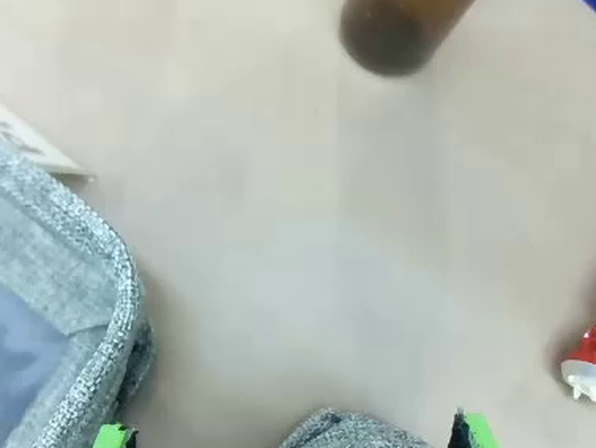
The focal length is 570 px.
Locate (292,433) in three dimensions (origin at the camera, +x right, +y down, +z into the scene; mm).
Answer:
(-2, 94, 248)

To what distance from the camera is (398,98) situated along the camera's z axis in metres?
0.30

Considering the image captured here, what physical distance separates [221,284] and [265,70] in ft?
0.37

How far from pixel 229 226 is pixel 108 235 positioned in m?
0.10

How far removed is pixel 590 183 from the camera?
0.31 m

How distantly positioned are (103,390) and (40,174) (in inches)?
2.83

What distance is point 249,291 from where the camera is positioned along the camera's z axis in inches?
10.29

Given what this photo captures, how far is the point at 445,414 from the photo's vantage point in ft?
0.87

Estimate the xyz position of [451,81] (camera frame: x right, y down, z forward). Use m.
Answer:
(0.086, -0.081, 0.308)

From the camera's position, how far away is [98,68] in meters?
0.27

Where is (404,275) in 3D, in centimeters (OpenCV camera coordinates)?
(5.2, 2.5, 27.7)

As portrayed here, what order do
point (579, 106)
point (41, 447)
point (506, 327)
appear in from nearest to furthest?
point (41, 447) < point (506, 327) < point (579, 106)

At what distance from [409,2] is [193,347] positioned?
7.17 inches

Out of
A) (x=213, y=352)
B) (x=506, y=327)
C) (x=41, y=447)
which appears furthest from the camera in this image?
(x=506, y=327)

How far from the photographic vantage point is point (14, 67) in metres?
0.27

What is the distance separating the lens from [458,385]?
0.883ft

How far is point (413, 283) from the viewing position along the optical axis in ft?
0.91

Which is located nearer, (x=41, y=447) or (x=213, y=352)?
(x=41, y=447)

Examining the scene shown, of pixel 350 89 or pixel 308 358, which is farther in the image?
pixel 350 89

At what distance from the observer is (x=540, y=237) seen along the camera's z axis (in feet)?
0.97

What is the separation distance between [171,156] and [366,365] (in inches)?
5.35

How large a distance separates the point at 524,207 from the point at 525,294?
48 mm
